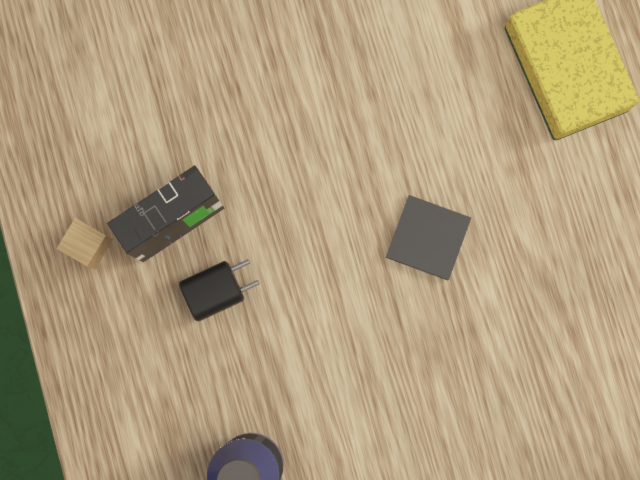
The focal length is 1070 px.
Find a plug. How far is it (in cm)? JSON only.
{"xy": [214, 290], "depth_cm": 87.4}
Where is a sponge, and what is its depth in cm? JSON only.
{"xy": [570, 64], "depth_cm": 88.2}
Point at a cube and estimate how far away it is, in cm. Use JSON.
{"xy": [84, 244], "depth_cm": 87.5}
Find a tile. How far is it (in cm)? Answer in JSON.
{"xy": [428, 237], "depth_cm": 89.2}
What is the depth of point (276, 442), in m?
0.88
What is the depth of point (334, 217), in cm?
90.4
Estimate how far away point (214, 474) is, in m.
0.79
